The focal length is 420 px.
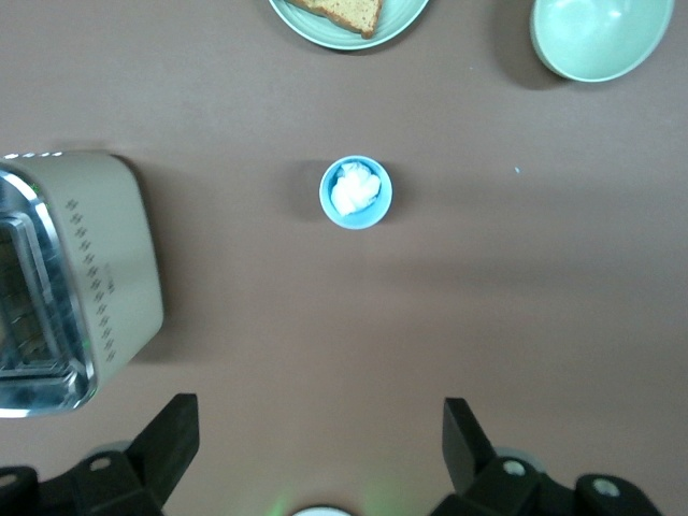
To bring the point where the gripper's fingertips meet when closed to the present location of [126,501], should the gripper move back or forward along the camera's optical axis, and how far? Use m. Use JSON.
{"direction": "back", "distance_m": 0.077}

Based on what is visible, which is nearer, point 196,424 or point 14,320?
point 196,424

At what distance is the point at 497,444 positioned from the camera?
628 mm

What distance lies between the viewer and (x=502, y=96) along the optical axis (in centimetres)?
49.0

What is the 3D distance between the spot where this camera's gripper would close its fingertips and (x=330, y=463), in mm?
539

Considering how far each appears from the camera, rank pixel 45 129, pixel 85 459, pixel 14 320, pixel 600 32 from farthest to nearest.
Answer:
pixel 45 129 > pixel 600 32 > pixel 14 320 > pixel 85 459

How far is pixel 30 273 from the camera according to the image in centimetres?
37.4

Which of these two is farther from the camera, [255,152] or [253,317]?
[253,317]

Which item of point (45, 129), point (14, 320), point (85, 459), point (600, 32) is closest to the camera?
point (85, 459)

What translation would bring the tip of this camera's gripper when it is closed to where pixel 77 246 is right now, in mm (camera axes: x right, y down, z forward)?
(-243, -77, 224)

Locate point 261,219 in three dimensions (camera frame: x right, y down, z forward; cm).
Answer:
(-11.0, -5.5, 53.6)

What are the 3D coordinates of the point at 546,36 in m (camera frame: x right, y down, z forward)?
(0.219, -0.249, 0.453)

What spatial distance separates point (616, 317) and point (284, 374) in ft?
1.540

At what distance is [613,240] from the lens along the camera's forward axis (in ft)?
1.763

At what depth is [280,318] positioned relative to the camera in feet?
1.883

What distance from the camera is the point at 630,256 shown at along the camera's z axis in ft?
1.782

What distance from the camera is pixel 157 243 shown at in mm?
545

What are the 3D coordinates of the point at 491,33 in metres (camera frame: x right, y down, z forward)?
(0.165, -0.261, 0.472)

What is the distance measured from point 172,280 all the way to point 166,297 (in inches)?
1.09

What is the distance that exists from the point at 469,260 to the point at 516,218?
7.9 cm

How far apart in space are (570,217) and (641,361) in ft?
0.804

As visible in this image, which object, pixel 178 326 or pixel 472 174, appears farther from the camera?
pixel 178 326

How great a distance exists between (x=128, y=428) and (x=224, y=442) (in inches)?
5.76

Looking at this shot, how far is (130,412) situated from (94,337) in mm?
273

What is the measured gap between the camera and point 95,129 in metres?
0.506

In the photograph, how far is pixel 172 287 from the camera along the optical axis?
562 mm

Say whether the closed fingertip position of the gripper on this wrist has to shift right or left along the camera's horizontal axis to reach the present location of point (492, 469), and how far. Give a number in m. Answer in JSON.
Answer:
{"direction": "right", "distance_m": 0.048}
